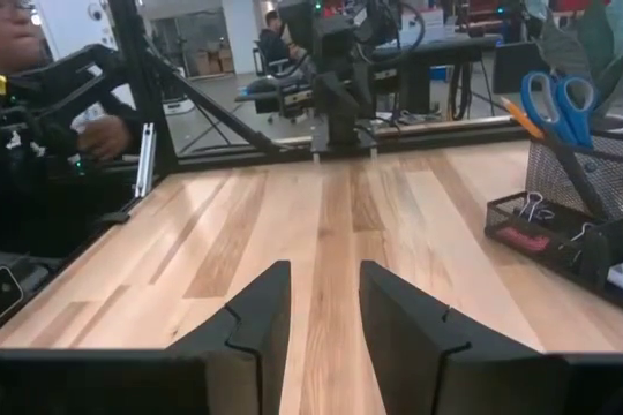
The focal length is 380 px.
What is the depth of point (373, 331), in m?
0.091
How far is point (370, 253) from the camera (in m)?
0.412
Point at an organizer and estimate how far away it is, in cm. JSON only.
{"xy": [620, 240], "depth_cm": 30.1}
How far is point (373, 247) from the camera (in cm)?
42.1
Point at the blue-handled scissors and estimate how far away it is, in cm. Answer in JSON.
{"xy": [563, 120], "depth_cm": 37.2}
